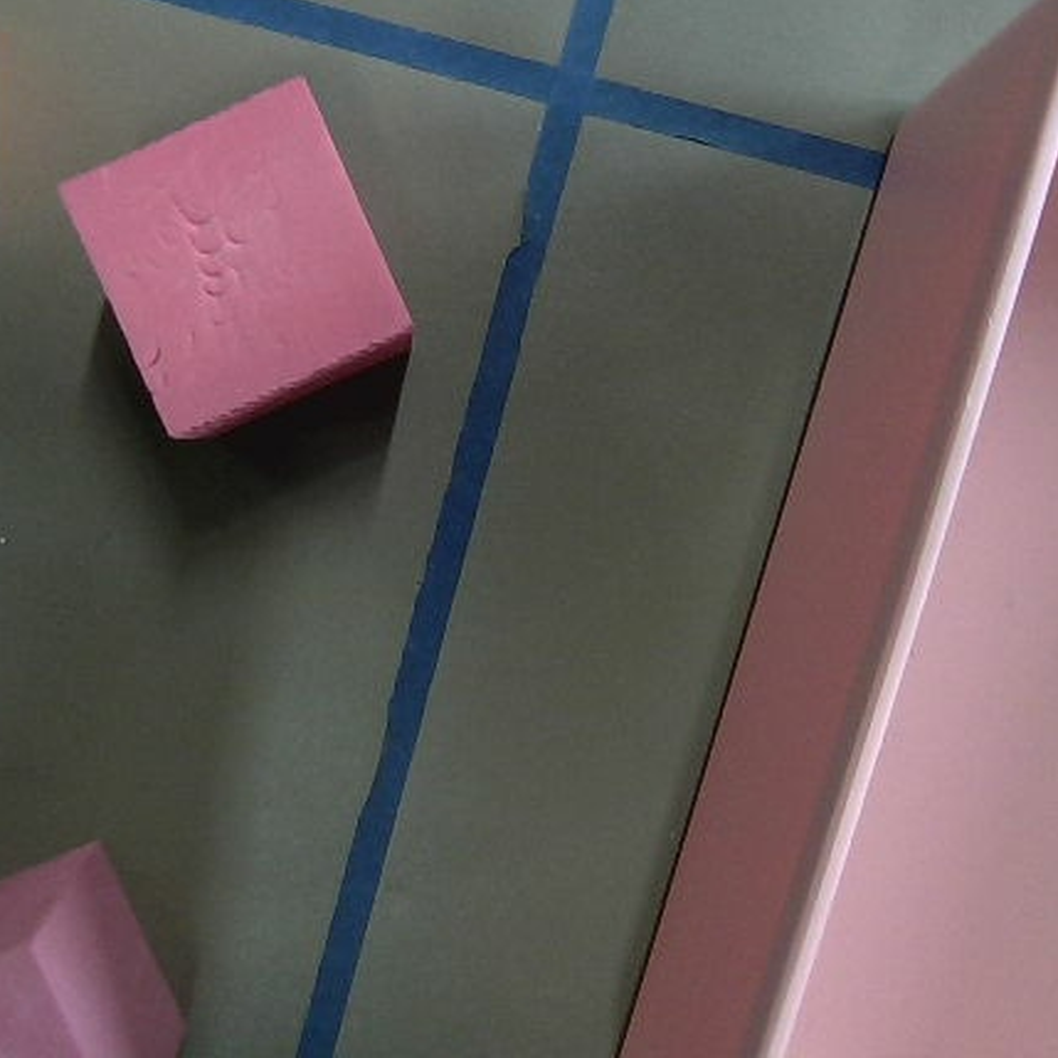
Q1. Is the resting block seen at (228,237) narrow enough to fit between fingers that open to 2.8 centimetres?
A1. no

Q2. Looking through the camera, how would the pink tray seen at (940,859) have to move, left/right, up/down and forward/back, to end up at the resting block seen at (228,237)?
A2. 18.1 centimetres to the left / 15.5 centimetres up / 6.5 centimetres back

